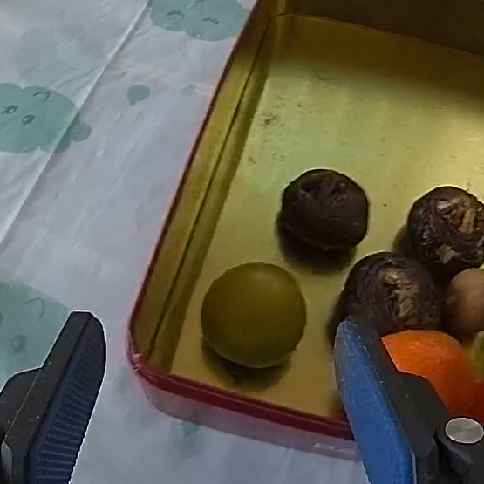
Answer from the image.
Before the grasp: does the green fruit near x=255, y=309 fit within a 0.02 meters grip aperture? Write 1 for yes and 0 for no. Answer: 0
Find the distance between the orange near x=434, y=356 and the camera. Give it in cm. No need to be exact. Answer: 15 centimeters.
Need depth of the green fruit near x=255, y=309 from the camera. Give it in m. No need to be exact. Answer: About 0.17 meters.
